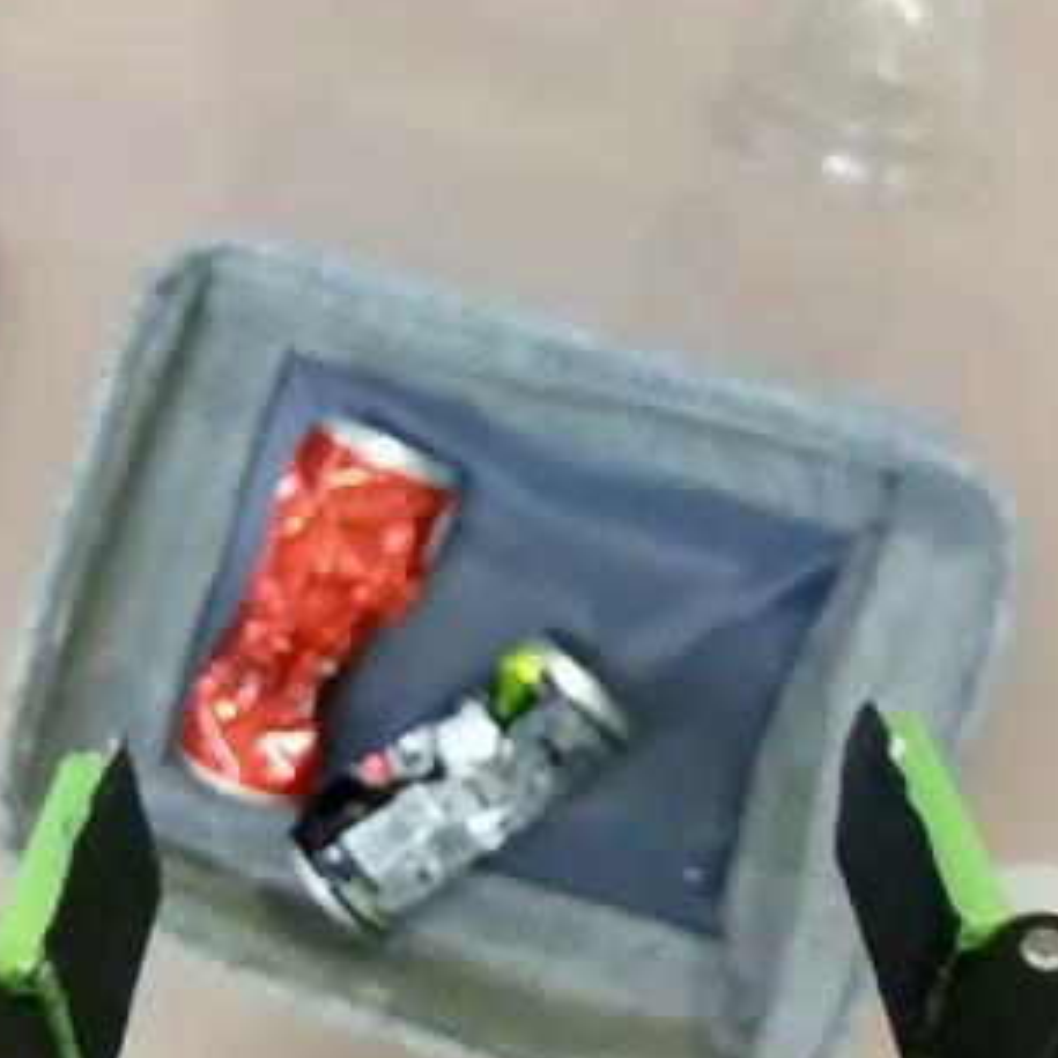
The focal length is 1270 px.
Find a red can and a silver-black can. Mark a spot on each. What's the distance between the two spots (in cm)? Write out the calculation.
Red can: at (365, 501), depth: about 40.3 cm
Silver-black can: at (428, 806), depth: about 40.1 cm
Difference in the image plane: about 10.2 cm
Depth difference = 40.3 - 40.1 = 0.2 cm
Distance = sqrt(difference in the image plane^2 + depth difference^2) = sqrt(10.2^2 + 0.2^2) = 10.2 cm
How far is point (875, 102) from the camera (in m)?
0.435
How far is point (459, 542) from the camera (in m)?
0.439
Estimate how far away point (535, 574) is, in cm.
43.6
